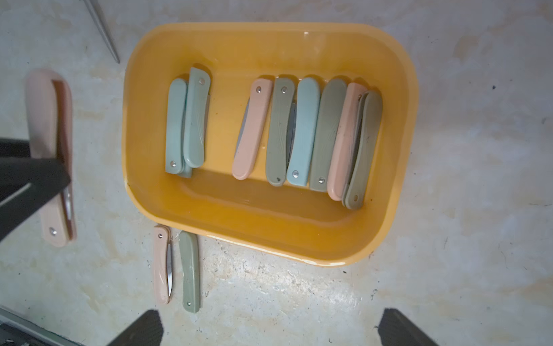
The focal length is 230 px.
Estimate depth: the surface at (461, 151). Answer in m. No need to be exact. I'd say 0.20 meters.
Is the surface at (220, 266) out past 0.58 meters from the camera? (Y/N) N
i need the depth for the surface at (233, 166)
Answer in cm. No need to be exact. Somewhere near 24 centimeters.
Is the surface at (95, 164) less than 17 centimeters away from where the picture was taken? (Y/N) N
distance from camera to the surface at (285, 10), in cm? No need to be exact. Approximately 23 centimeters.
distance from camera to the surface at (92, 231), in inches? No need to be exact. The camera is 13 inches from the surface at (92, 231).
